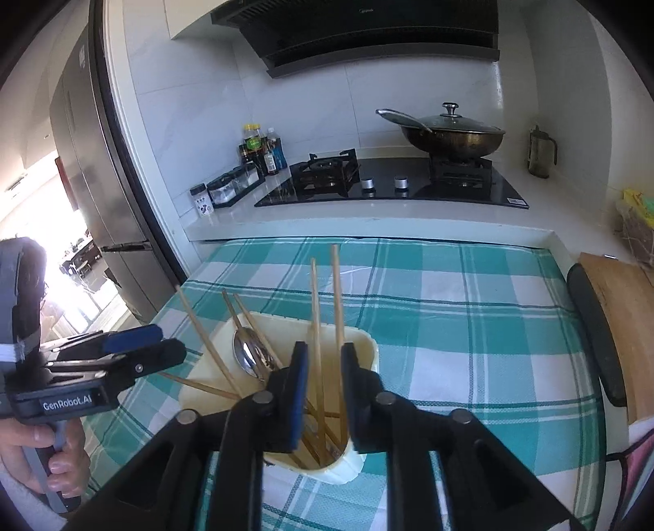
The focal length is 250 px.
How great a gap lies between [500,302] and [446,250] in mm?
159

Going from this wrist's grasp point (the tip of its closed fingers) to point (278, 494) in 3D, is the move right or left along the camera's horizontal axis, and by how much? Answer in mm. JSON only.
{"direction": "left", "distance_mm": 50}

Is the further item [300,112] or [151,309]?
[151,309]

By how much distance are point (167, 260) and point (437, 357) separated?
0.875m

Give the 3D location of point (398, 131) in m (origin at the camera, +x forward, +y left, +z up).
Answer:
(0.837, -0.303, 0.603)

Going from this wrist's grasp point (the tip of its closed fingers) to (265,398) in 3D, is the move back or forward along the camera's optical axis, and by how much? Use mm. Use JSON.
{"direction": "back", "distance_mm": 48}

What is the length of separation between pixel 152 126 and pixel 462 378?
3.166 feet

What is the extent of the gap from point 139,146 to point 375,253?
2.397ft

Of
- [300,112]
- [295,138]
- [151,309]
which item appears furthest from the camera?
[151,309]

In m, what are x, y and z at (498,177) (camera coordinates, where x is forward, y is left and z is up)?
(0.583, -0.541, 0.324)

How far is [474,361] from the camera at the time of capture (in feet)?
0.913

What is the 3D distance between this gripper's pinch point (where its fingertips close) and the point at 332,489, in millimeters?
199

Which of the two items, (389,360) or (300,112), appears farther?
(300,112)

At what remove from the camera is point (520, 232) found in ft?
1.295

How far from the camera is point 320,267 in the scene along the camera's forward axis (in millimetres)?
504

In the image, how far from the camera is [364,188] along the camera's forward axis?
0.616 m

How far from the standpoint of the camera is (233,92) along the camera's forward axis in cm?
81.5

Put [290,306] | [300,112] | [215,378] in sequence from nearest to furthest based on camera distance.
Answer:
[215,378] → [290,306] → [300,112]

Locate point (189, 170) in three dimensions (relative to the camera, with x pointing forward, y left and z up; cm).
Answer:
(71.6, 46.0, 38.5)

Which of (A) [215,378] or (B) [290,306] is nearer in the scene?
(A) [215,378]

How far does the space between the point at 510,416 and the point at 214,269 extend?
2.156 ft

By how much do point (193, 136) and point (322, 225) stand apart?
0.618 metres

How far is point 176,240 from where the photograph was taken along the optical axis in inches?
28.04

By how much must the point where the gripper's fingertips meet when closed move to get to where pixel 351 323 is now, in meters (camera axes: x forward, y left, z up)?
(0.250, -0.043, -0.027)

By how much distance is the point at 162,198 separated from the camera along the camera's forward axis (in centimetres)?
63.5

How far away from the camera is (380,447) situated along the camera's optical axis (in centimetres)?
6.9

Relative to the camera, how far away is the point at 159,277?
0.908 meters
